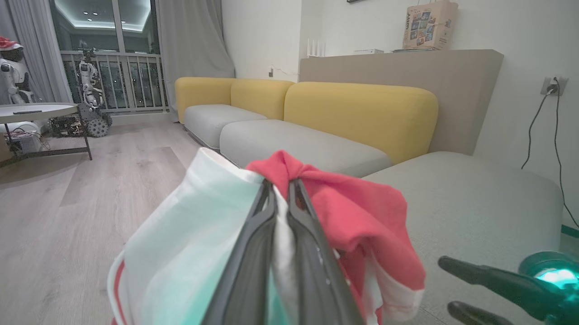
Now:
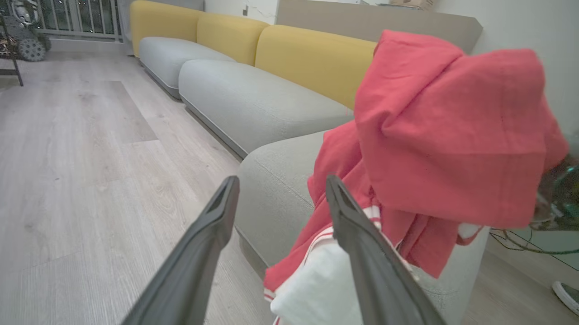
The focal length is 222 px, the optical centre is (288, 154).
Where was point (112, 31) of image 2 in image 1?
[160, 104]
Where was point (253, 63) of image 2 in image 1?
[282, 117]
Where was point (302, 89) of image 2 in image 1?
[332, 138]
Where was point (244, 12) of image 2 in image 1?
[270, 74]
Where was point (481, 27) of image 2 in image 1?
[501, 55]
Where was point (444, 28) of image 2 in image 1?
[462, 63]
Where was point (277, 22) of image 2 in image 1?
[300, 79]
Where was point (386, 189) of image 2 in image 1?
moved
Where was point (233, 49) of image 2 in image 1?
[263, 107]
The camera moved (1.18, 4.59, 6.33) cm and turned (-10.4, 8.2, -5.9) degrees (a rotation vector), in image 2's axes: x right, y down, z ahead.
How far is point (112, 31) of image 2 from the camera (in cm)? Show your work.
Match in image 1: (160, 104)
Lens distortion: too large to triangulate
Depth by eye ≈ 279.4 cm
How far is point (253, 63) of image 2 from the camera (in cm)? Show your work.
Match in image 1: (282, 117)
Lens distortion: small
Corrected for the turn = (282, 117) rotated by (10.4, -8.2, 5.9) degrees = (255, 71)
Parallax in y = 71 − 63 = 8 px, too small to triangulate
Depth by eye ≈ 185.4 cm
